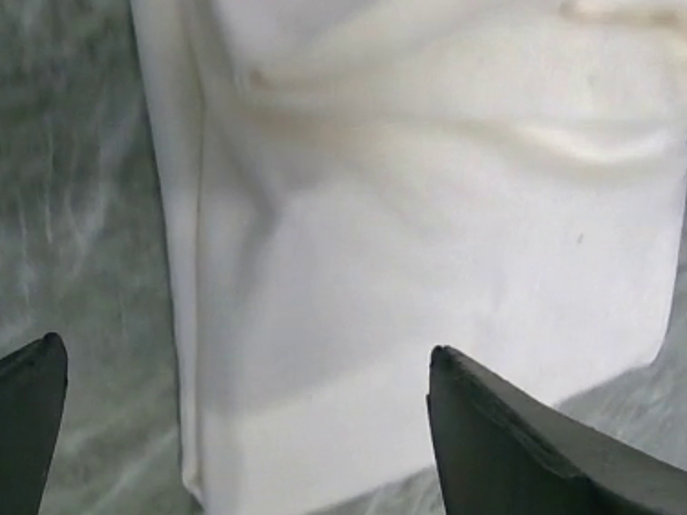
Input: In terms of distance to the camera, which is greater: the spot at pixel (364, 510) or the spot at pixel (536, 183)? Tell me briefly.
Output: the spot at pixel (364, 510)
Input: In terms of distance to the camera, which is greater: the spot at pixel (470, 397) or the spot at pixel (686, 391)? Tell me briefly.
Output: the spot at pixel (686, 391)
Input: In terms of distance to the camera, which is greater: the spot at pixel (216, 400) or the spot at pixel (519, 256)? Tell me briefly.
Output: the spot at pixel (519, 256)
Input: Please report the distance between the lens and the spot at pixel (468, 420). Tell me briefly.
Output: Approximately 12.0 cm.
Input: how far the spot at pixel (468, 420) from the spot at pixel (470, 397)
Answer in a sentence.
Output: The distance is about 0.4 cm.
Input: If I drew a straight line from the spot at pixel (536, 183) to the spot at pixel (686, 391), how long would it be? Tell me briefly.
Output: roughly 26.3 cm
